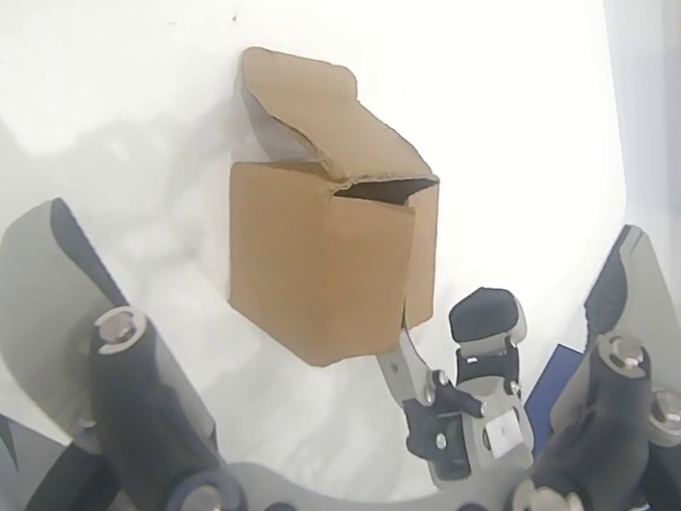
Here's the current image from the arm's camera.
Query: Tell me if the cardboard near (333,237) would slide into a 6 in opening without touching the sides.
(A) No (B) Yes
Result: B
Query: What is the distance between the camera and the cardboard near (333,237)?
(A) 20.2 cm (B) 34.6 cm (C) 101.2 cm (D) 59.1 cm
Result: A
